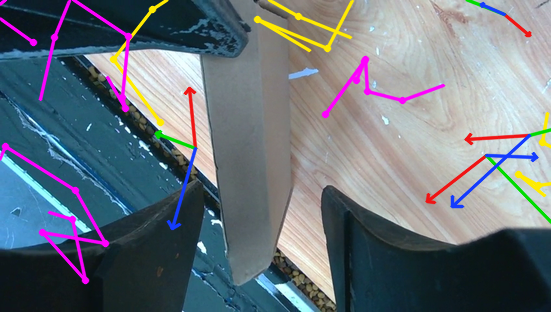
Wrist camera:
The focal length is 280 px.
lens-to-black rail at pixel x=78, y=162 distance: 25 cm
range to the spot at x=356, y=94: 19 cm
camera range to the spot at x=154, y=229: 9 cm
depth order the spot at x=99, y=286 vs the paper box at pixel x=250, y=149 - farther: the paper box at pixel x=250, y=149
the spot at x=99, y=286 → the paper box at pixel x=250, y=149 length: 7 cm
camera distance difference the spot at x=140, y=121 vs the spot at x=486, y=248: 20 cm
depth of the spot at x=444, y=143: 19 cm
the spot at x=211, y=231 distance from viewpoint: 26 cm
